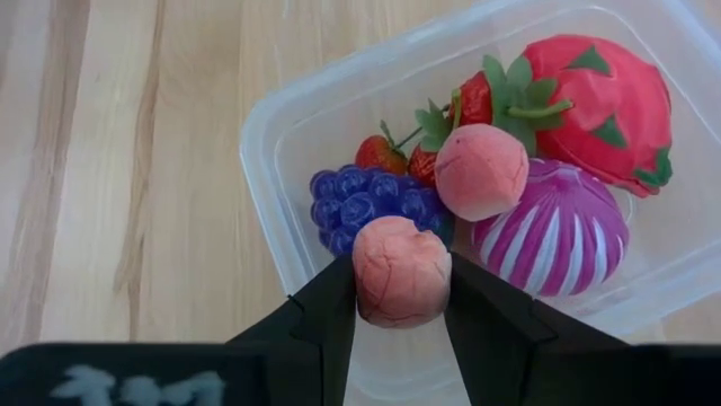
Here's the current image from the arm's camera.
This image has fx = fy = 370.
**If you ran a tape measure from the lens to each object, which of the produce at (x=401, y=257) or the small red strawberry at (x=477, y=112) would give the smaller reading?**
the produce

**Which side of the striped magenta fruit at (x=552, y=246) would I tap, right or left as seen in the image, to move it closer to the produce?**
right

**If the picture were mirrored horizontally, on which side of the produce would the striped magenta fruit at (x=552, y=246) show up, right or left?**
left

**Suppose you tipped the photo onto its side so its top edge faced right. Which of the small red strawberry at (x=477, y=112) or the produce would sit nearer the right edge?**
the small red strawberry

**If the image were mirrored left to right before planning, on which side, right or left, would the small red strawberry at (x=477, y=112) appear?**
left

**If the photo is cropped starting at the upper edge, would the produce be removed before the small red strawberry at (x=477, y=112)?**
no

